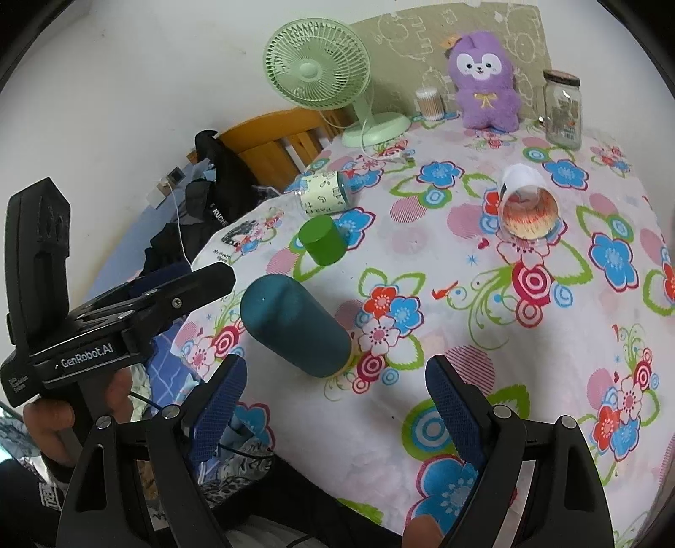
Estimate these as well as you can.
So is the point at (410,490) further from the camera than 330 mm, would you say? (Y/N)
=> N.
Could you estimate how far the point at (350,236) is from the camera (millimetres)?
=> It's 356 mm away.
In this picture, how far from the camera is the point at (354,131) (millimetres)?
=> The camera is 539 mm from the point at (354,131).
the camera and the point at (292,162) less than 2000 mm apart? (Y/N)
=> Y.
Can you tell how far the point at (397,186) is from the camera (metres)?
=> Approximately 0.378 m.
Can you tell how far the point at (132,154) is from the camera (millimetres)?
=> I'd say 886 mm.
